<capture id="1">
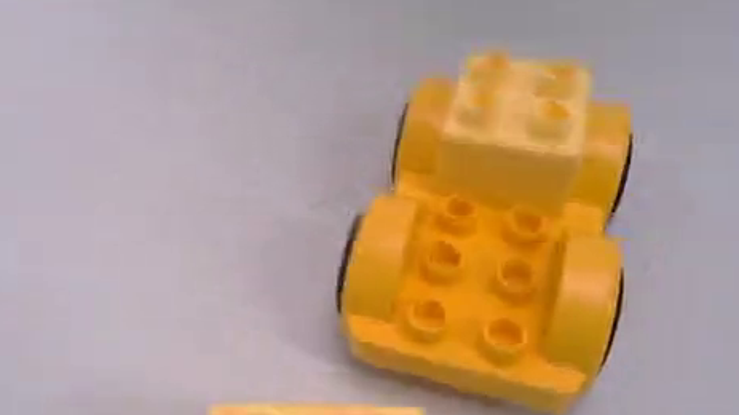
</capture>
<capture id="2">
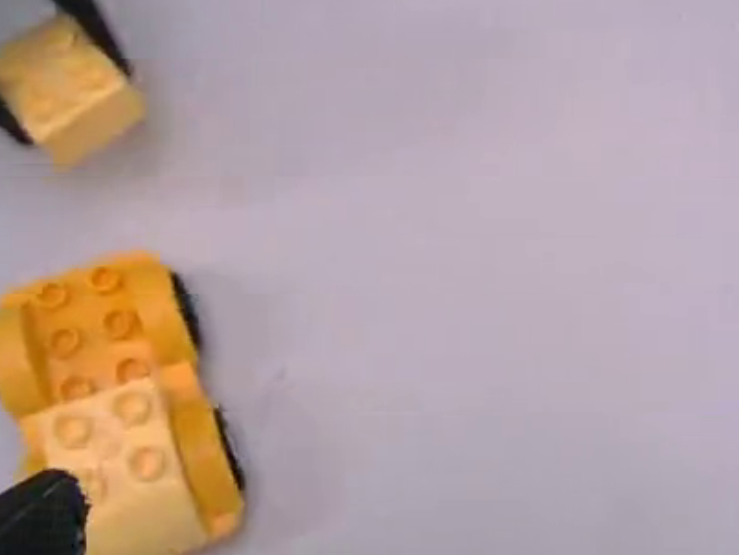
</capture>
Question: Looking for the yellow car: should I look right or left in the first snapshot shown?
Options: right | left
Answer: right

